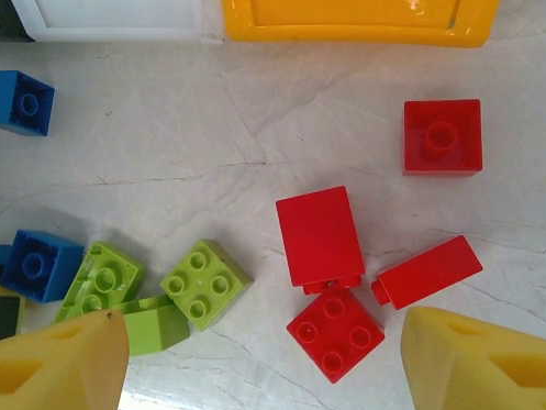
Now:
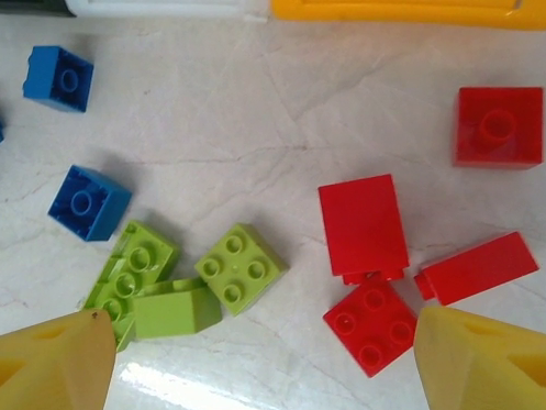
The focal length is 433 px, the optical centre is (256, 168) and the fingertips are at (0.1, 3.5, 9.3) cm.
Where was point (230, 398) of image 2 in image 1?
out of view
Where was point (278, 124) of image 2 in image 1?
[238, 141]
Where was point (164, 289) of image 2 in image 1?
[130, 309]
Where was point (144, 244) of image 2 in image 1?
[110, 265]
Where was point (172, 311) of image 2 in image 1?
[139, 329]
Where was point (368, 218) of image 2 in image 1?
[324, 229]
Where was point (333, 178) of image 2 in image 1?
[291, 192]
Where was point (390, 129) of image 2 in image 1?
[344, 142]
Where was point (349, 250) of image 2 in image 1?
[308, 260]
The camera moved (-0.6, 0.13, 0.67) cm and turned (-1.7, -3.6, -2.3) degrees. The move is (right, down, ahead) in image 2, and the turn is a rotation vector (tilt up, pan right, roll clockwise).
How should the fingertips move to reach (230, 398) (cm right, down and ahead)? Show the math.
In image 1: out of view, so can't triangulate
Depth ≈ 21.6 cm
Right of the camera = (x - centre x) * depth / focal length = (230 - 256) * 21.6 / 433 = -1.3 cm
Down from the camera = (y - centre y) * depth / focal length = (398 - 168) * 21.6 / 433 = 11.5 cm
From the fingertips = (right, down, depth) - fingertips = (-1.3, 11.5, 21.6) - (0.1, 3.5, 9.3) = (-1.4, 8.0, 12.3) cm
Between the fingers? no
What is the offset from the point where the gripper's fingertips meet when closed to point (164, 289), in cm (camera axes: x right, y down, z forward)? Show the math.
In image 1: (130, 309)
Lens distortion: small
Without the rotation = (130, 309) rotated by (1.7, 3.6, 2.3) degrees = (155, 288)
Parallax in x = 155 - 164 = -9 px, too small to triangulate
Depth ≈ 21.0 cm
Right of the camera = (x - centre x) * depth / focal length = (164 - 256) * 21.0 / 433 = -4.5 cm
Down from the camera = (y - centre y) * depth / focal length = (289 - 168) * 21.0 / 433 = 5.9 cm
From the fingertips = (right, down, depth) - fingertips = (-4.5, 5.9, 21.0) - (0.1, 3.5, 9.3) = (-4.6, 2.4, 11.7) cm
Between the fingers? no
